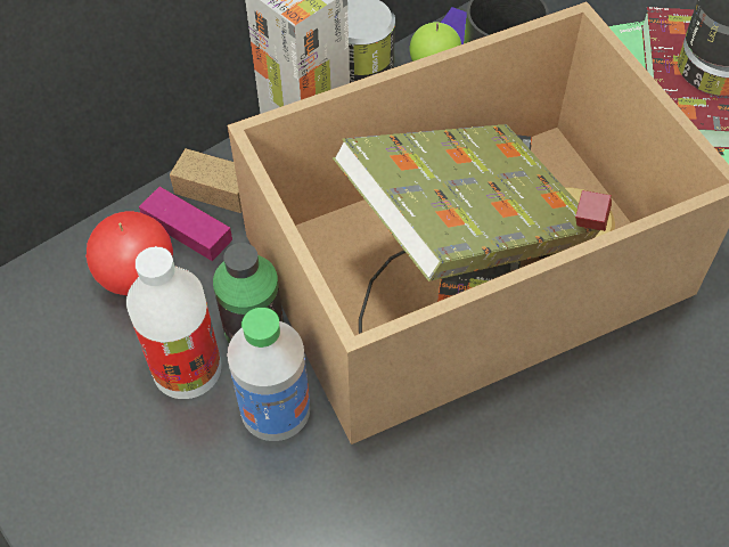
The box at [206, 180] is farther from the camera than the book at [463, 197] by 7.0 inches.
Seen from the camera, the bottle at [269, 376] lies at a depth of 32.9 inches.
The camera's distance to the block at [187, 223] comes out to 40.9 inches.
